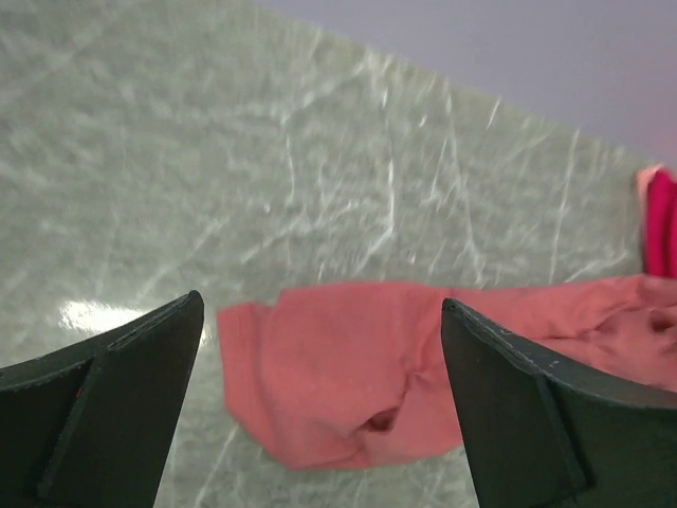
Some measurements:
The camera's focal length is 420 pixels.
Camera-to-surface at (209,370) range?
(A) 24.4 inches
(B) 15.0 inches
(C) 39.5 inches
(D) 9.3 inches
(B) 15.0 inches
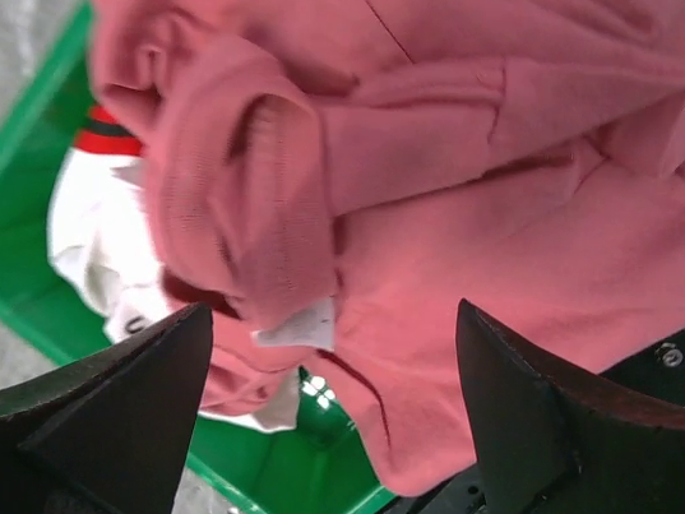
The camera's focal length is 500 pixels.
Camera-to-surface at (399,160) range?
(A) 6.4 inches
(B) 0.7 inches
(C) 1.5 inches
(D) 3.1 inches
(A) 6.4 inches
